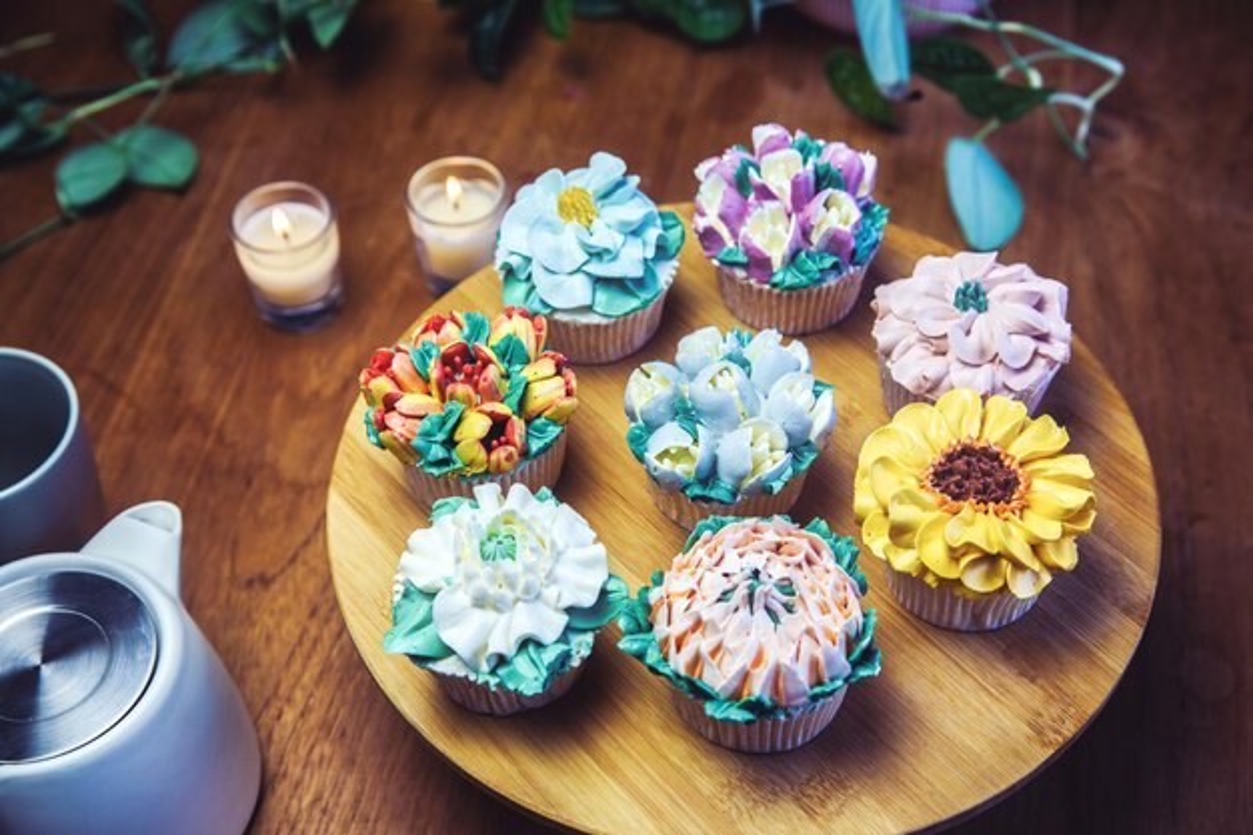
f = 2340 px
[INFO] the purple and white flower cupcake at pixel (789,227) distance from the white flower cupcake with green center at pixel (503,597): 0.194 m
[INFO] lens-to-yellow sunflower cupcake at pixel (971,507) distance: 0.770 m
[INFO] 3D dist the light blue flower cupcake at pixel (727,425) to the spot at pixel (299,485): 0.221 m
